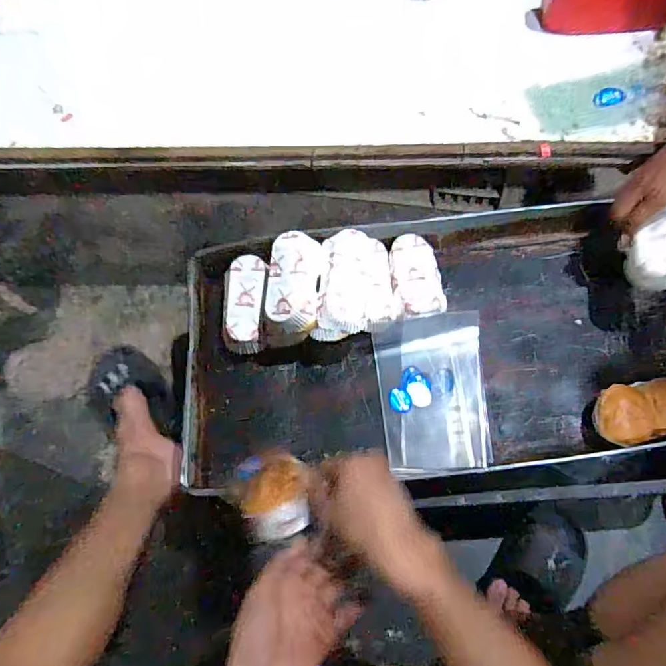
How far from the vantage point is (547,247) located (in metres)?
0.76

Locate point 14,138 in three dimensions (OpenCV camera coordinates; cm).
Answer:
(-47.3, -29.0, 80.2)

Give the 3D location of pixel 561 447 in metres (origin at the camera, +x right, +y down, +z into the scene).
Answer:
(0.309, 0.155, 0.614)

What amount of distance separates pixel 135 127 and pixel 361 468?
664 mm

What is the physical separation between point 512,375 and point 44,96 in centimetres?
86.0

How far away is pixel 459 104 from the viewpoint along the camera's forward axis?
2.495 feet

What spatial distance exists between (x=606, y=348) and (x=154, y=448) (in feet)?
2.28

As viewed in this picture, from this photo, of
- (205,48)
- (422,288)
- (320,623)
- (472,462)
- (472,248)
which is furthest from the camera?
(205,48)

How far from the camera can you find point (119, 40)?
2.947 ft

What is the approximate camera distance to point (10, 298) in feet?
3.31

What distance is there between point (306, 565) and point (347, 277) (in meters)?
0.36

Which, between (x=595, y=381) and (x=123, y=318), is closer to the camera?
(x=595, y=381)

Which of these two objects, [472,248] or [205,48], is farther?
[205,48]

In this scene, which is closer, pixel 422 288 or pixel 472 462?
pixel 472 462

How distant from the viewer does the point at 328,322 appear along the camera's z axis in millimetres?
643

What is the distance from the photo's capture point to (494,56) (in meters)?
0.81

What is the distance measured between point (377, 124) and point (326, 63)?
17.5 centimetres

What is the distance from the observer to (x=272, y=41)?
850 mm

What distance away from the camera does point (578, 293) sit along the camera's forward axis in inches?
28.33

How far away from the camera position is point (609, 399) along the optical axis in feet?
1.94

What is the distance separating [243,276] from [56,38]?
1.871 feet

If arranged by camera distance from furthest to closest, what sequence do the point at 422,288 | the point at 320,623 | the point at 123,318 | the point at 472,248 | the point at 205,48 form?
the point at 123,318 → the point at 205,48 → the point at 472,248 → the point at 422,288 → the point at 320,623

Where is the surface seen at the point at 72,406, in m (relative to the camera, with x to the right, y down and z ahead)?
(-0.462, 0.135, 0.920)
